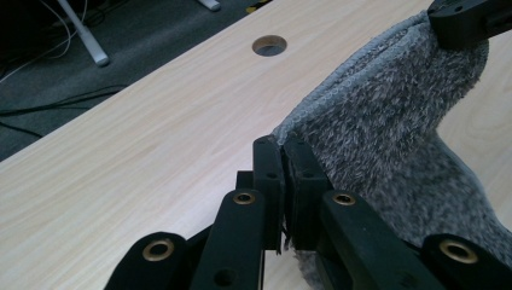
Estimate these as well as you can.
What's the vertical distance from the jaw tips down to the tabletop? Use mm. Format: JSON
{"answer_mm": 129}
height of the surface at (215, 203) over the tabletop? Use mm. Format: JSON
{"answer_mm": 0}
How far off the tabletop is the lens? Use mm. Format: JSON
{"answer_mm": 227}
